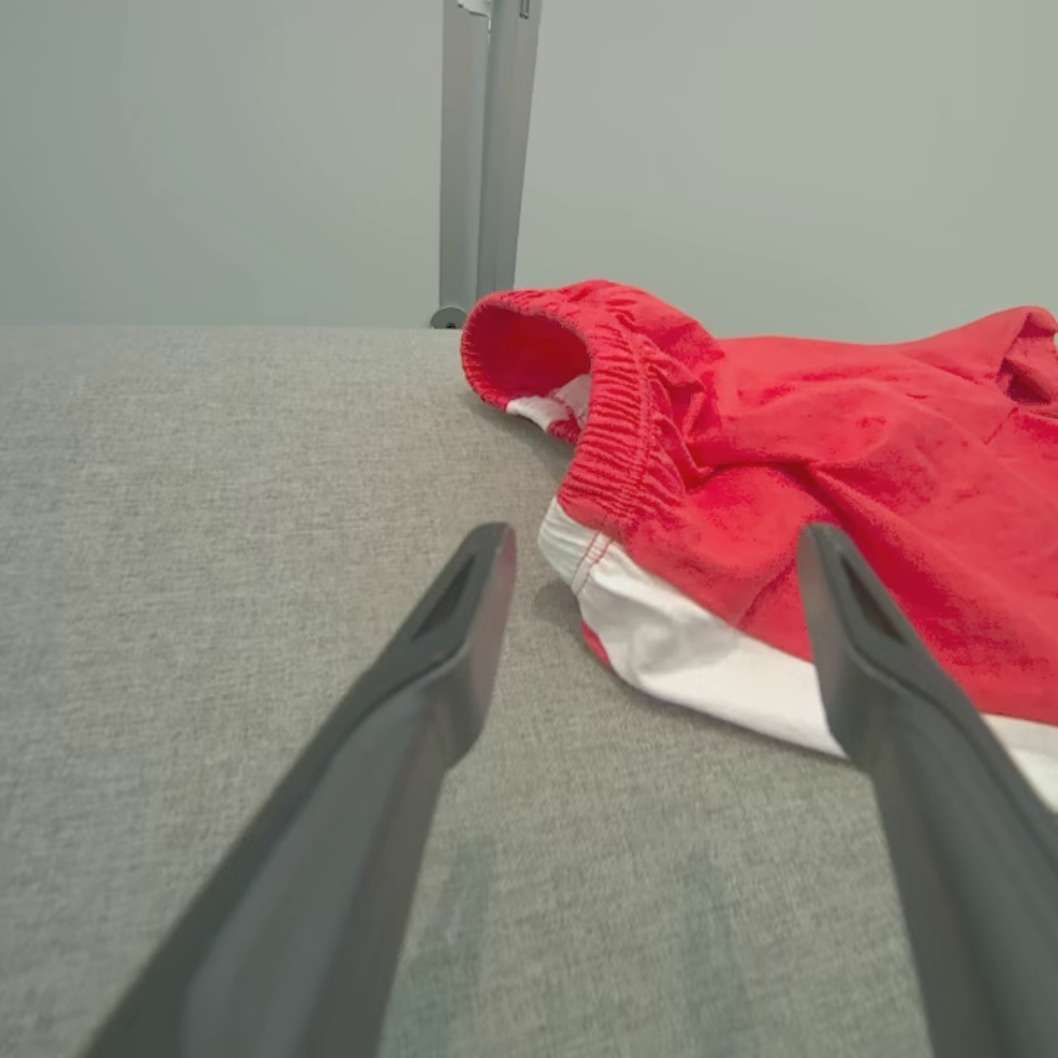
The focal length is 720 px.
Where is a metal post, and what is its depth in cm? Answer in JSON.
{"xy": [484, 147], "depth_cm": 58.8}
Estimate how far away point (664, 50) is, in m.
0.58
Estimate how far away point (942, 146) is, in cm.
71.8
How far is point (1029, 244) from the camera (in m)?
0.83
